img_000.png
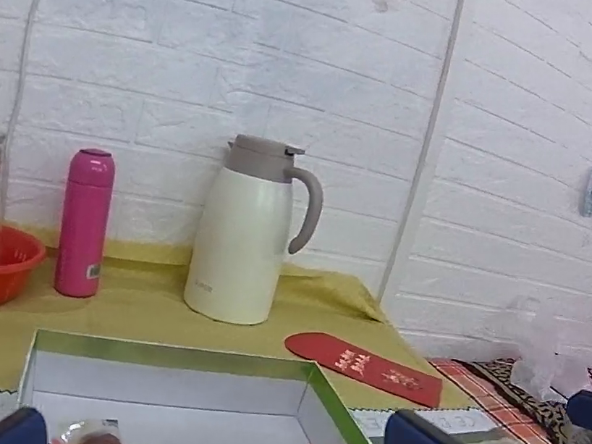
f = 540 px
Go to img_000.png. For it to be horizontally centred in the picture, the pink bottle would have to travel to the right.
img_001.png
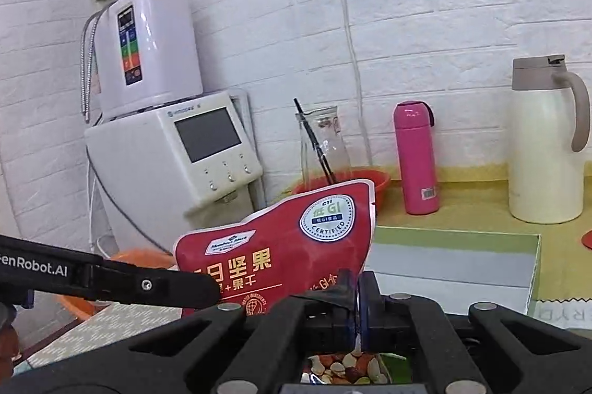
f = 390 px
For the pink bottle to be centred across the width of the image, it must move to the left.
